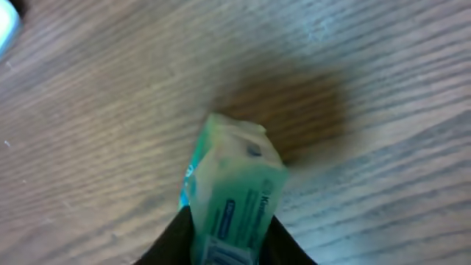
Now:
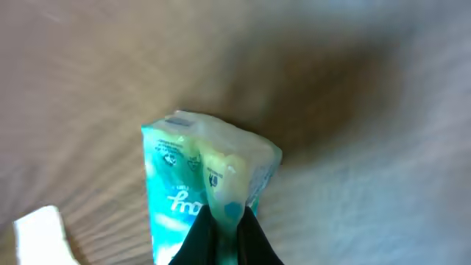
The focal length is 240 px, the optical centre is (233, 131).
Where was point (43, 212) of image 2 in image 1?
out of view
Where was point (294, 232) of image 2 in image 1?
out of view
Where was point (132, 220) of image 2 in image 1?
out of view
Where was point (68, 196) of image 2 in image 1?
out of view
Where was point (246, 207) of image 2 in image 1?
on the gripper
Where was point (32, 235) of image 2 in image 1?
out of view
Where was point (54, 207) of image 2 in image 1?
out of view
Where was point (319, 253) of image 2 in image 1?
out of view
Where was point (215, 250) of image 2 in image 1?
on the gripper
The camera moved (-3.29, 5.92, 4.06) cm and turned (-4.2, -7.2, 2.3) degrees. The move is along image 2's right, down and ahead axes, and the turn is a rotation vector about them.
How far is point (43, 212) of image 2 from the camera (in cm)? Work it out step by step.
Same point in image 1: out of view, so can't triangulate
Depth ~ 18.6 cm
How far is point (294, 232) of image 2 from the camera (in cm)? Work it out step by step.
Same point in image 1: out of view, so can't triangulate
Depth ~ 11.8 cm
